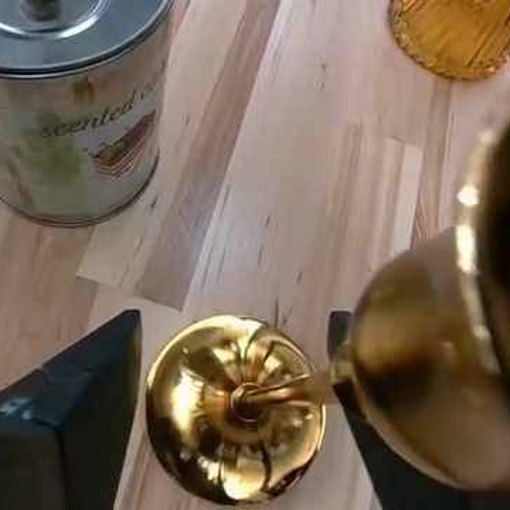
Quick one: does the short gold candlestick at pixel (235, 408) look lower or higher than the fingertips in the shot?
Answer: In the shot, the short gold candlestick at pixel (235, 408) appears lower than the fingertips.
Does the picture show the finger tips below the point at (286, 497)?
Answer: No.
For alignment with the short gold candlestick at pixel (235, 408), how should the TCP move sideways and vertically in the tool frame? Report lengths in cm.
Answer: For the TCP to aim directly at the short gold candlestick at pixel (235, 408), the required in-plane correction is 0.5 cm to the right and 5.4 cm down.
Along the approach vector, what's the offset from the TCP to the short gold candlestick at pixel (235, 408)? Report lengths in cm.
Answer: The approach depth from the fingertips to the short gold candlestick at pixel (235, 408) is about 4.3 cm.
